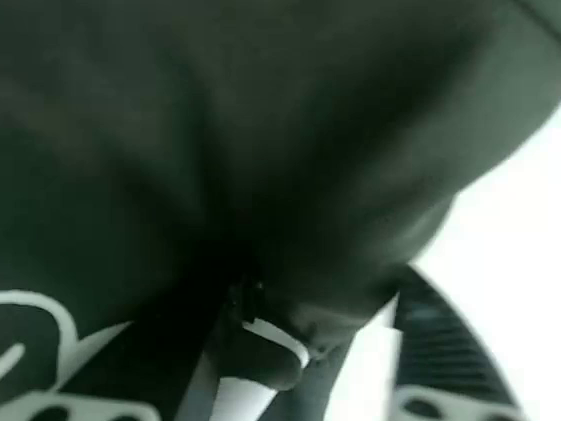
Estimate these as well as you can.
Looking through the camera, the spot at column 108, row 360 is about 8.7 cm away.
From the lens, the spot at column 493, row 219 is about 12.1 cm away.
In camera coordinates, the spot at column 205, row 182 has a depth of 11.4 cm.
